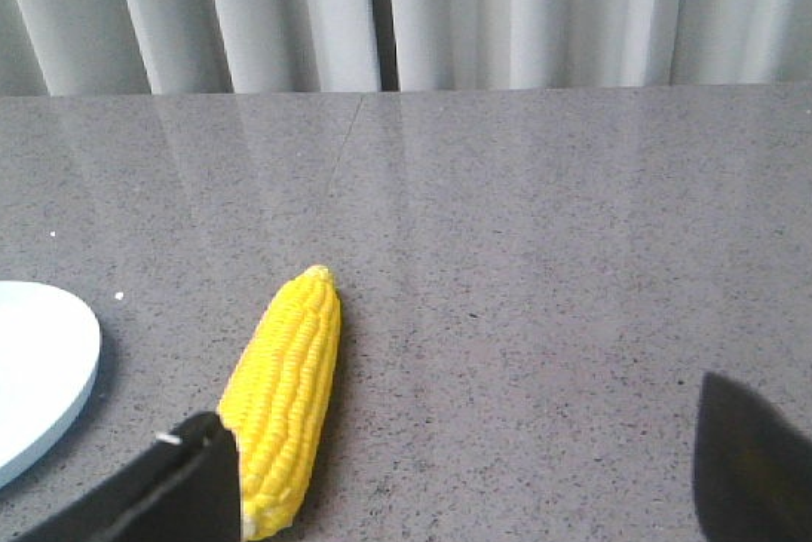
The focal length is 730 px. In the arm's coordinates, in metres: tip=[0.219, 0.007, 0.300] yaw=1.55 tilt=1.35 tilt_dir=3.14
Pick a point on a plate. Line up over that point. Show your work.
Plate: at (43, 339)
Where the gripper would land: below the picture
Error right in the picture ≈ -0.264 m
Error up in the picture ≈ 0.257 m
Picture right, in the arm's axes = (cos(yaw), sin(yaw)) = (cos(1.55), sin(1.55)) = (0.021, 1.000)
Picture up, in the arm's axes = (-sin(yaw), cos(yaw)) = (-1.000, 0.021)
Move = error right × picture right + error up × picture up = -0.264 × (0.021, 1.000) + 0.257 × (-1.000, 0.021) = (-0.263, -0.259) m
Target = tip + move = (0.219, 0.007) + (-0.263, -0.259) = (-0.044, -0.252) m
Distance to move = √((-0.263)² + (-0.259)²) = 0.369 m
Already lined up (within 0.02 m)? 0.369 ≥ 0.02, so no
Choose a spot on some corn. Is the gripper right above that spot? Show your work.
Corn: at (272, 406)
Where the gripper would land: below the picture
Error right in the picture ≈ -0.099 m
Error up in the picture ≈ 0.159 m
Picture right, in the arm's axes = (cos(yaw), sin(yaw)) = (cos(1.55), sin(1.55)) = (0.021, 1.000)
Picture up, in the arm's axes = (-sin(yaw), cos(yaw)) = (-1.000, 0.021)
Move = error right × picture right + error up × picture up = -0.099 × (0.021, 1.000) + 0.159 × (-1.000, 0.021) = (-0.161, -0.096) m
Target = tip + move = (0.219, 0.007) + (-0.161, -0.096) = (0.058, -0.089) m
Distance to move = √((-0.161)² + (-0.096)²) = 0.187 m
Lined up (within 0.02 m)? 0.187 ≥ 0.02, so no
